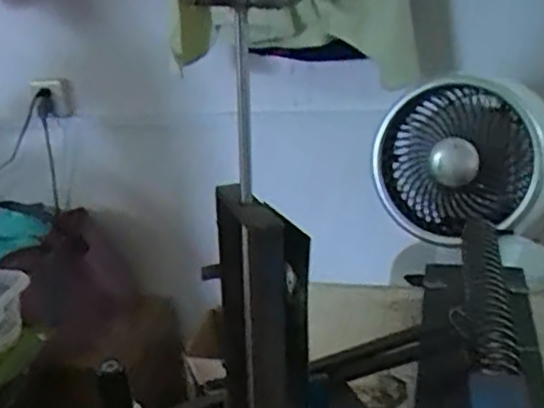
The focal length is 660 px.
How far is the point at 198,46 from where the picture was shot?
41.50 inches

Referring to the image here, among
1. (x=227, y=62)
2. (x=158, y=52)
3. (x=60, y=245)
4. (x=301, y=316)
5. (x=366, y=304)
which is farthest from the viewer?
(x=60, y=245)

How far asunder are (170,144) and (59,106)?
0.911 ft

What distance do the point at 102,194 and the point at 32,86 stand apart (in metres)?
0.284

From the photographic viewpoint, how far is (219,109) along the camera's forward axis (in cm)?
130.1

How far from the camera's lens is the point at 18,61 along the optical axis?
1.458 meters

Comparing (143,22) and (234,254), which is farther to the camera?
(143,22)

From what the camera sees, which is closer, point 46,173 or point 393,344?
point 393,344

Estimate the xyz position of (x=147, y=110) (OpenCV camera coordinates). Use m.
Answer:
(-0.266, -0.201, 1.410)

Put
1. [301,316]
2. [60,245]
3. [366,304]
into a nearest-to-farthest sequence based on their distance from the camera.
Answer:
[301,316] → [366,304] → [60,245]

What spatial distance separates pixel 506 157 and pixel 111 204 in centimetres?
100.0

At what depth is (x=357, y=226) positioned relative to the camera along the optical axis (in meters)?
1.412

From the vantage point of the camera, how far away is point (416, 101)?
893 millimetres

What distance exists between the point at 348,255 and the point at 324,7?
63.0cm

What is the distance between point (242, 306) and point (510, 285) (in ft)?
1.424

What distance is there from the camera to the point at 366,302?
754 mm

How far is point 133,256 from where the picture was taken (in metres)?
1.563

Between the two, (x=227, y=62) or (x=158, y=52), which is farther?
(x=158, y=52)

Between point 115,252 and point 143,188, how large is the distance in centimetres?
18.1

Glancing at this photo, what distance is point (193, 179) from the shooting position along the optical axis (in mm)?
1451

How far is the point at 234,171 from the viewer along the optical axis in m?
1.389

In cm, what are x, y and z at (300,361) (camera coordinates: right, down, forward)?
(1.5, 8.1, 33.8)

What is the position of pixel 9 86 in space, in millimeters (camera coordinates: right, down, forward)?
(-594, -266, 1488)
